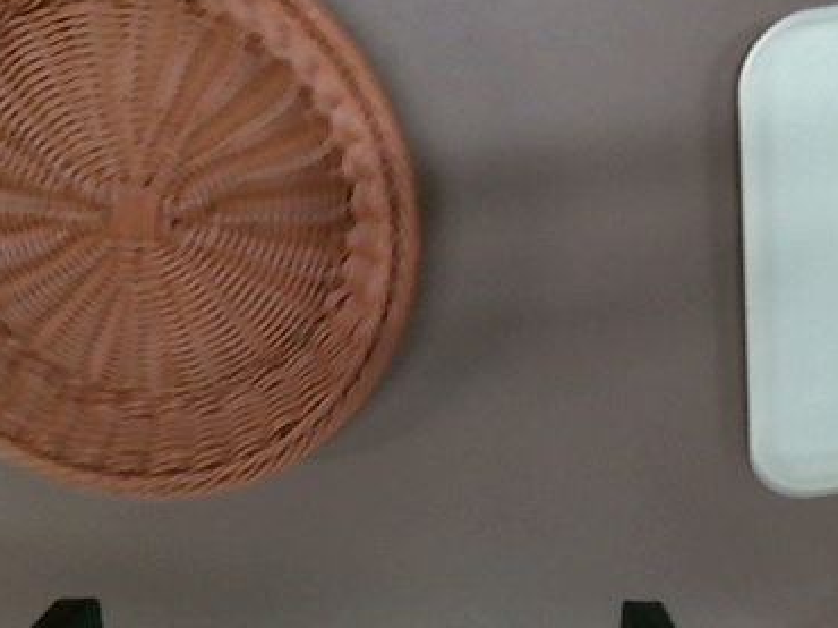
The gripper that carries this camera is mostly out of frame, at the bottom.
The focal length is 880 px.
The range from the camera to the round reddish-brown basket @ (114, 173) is 449mm.
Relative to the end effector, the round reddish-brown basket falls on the left.
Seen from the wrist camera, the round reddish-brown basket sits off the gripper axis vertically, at 84mm up.
